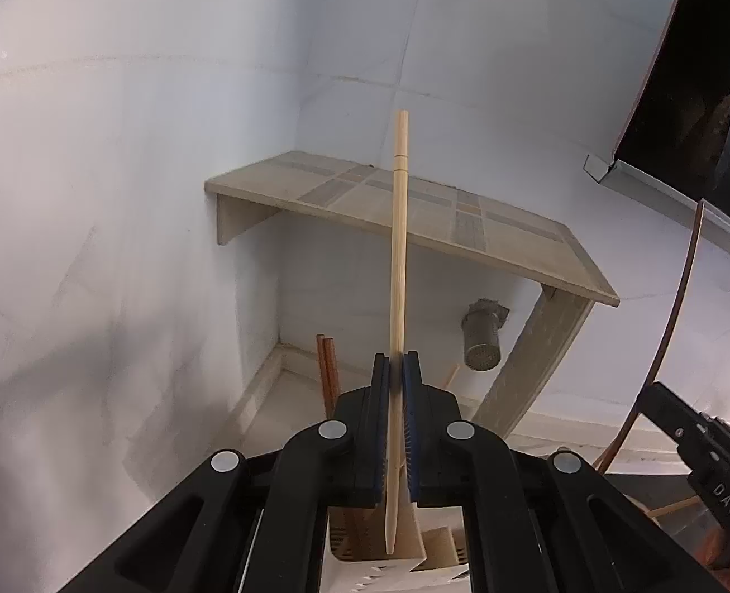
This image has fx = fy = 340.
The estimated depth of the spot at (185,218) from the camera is 8 inches.
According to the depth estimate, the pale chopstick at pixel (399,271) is 5 inches from the camera.
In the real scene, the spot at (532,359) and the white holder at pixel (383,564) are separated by 9 inches, point to point.
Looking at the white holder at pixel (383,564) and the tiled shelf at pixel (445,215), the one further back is the tiled shelf.
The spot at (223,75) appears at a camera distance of 7 inches.
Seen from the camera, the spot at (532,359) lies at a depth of 12 inches.
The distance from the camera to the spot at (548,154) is 11 inches.
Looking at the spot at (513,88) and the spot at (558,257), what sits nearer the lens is the spot at (558,257).
